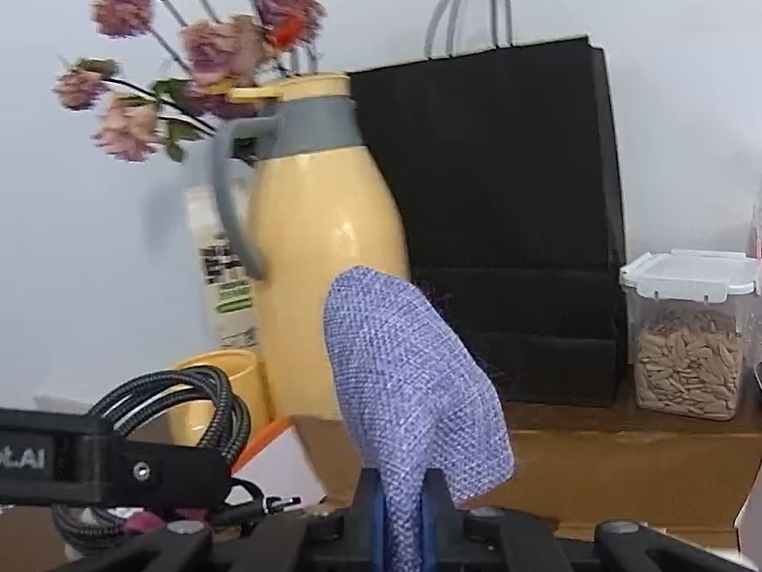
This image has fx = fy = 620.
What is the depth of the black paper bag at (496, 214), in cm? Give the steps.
Actual size ≈ 32.6 cm
Edge pixels: (476, 53), (520, 399)
Size in pixels = sqrt((520 - 476)^2 + (399 - 53)^2) = 349 px
Distance from the camera = focal length * actual size / size in pixels = 620 * 32.6 / 349 = 57.9 cm
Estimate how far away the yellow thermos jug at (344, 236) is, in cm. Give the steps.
Actual size ≈ 13.3 cm
Edge pixels: (244, 265), (400, 221)
Size in pixels = sqrt((400 - 244)^2 + (265 - 221)^2) = 162 px
Distance from the camera = focal length * actual size / size in pixels = 620 * 13.3 / 162 = 50.9 cm
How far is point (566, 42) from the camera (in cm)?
45.5
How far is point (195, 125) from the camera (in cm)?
61.0
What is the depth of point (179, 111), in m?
0.639
